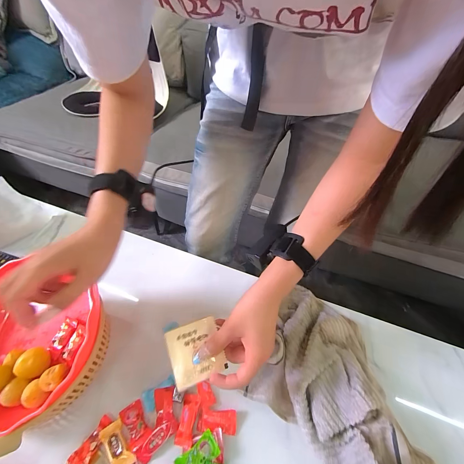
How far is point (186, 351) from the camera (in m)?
0.278
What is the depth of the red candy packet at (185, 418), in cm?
30.6
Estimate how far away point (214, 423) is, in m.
0.304
